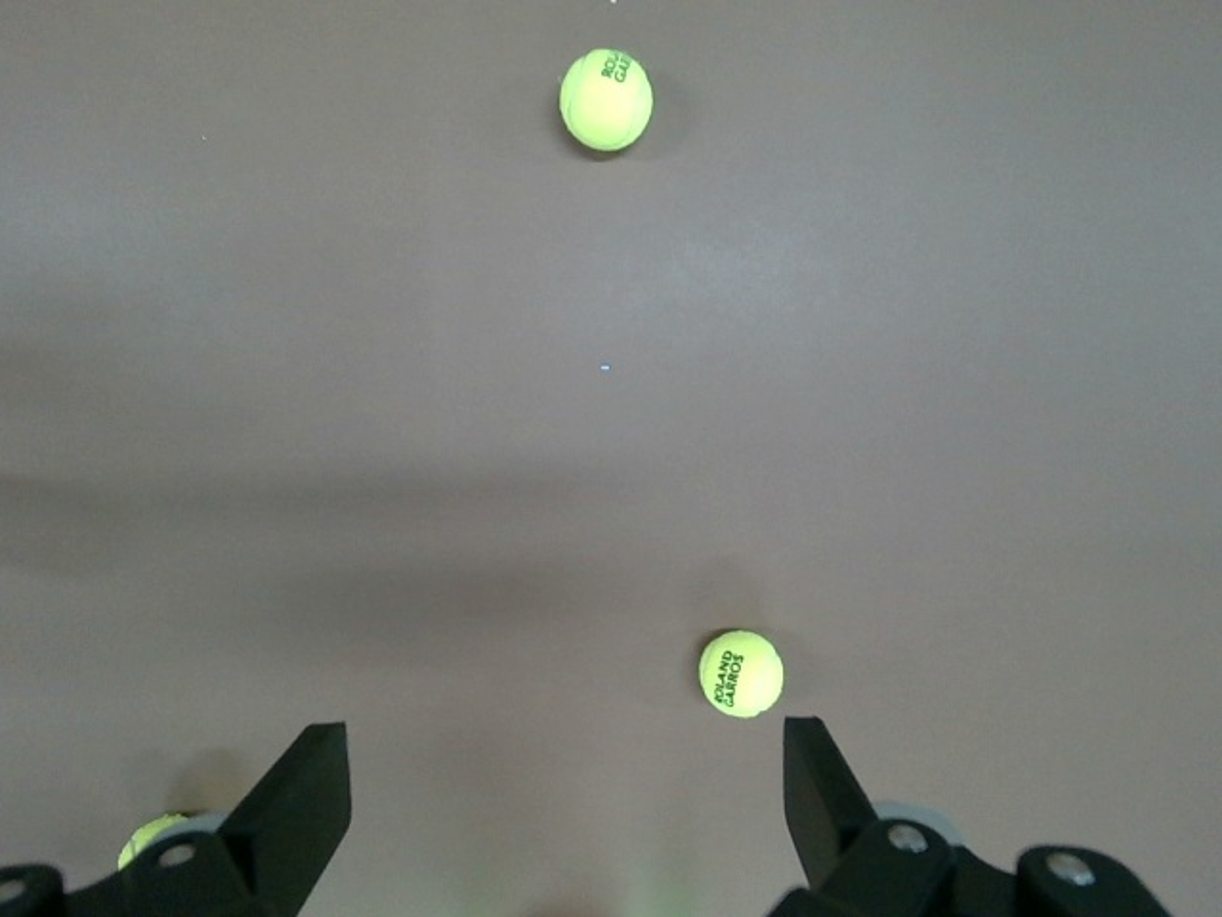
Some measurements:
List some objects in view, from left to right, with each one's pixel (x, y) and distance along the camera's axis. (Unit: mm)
yellow tennis ball: [606, 100]; 524 mm
yellow tennis ball: [739, 671]; 583 mm

